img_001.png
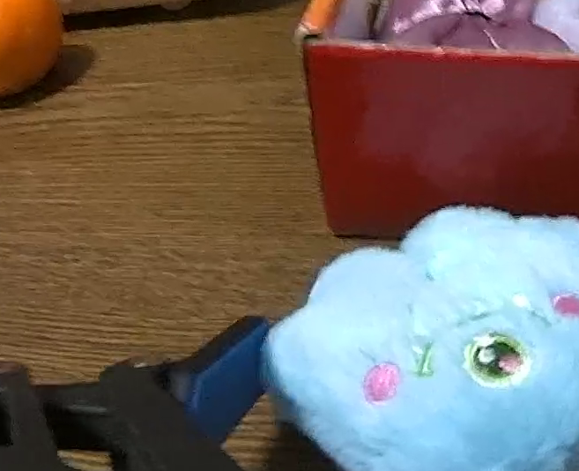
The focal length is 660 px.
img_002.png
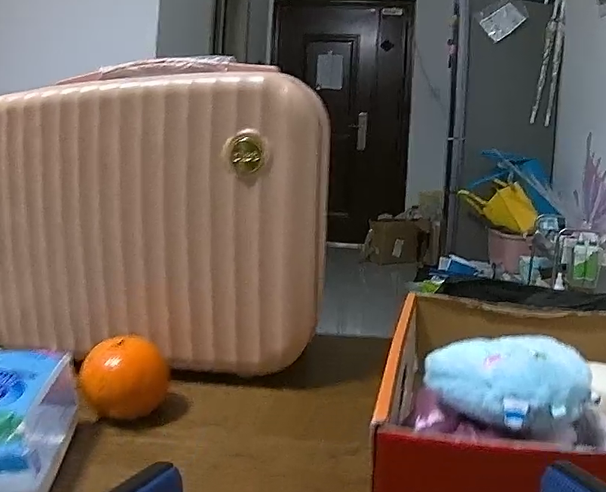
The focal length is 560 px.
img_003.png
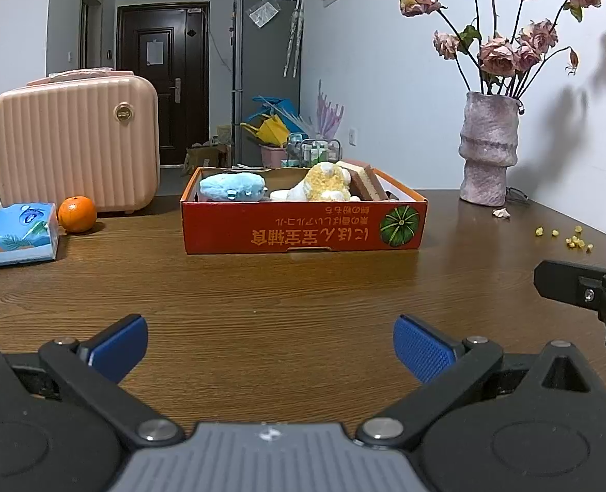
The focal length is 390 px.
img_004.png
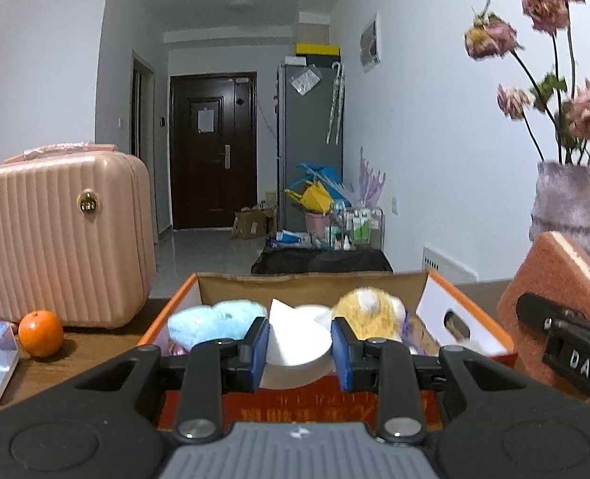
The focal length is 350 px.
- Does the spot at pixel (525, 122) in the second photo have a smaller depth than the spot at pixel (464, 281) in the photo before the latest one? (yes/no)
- no
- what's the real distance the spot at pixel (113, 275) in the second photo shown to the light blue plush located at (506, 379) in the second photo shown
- 304mm
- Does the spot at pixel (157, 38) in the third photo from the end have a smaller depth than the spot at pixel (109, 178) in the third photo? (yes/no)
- no
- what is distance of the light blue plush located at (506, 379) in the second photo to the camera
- 245mm
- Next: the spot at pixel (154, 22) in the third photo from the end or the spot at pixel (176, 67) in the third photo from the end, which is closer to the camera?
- the spot at pixel (176, 67) in the third photo from the end
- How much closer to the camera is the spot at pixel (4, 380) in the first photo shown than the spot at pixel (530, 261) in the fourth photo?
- 86mm
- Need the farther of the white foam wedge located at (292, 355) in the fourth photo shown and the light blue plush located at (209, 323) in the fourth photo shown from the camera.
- the light blue plush
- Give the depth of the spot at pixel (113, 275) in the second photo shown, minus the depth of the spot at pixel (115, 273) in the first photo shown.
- 206mm
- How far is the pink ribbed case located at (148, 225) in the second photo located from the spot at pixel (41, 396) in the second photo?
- 158mm
